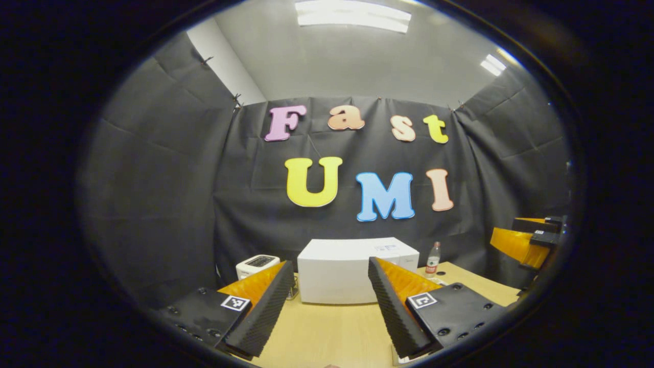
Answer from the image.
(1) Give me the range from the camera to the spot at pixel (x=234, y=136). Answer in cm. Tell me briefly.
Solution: Looks like 105.4 centimetres.
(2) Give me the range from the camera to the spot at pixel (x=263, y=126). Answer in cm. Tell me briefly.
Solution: Looks like 110.0 centimetres.
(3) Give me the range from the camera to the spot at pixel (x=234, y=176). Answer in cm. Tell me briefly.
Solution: Looks like 97.3 centimetres.
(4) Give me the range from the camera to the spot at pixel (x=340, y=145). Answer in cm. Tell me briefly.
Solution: Looks like 102.8 centimetres.
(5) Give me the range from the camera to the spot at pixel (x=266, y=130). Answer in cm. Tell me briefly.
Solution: Looks like 109.0 centimetres.
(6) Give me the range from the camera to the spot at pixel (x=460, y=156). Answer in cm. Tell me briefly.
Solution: Looks like 97.6 centimetres.
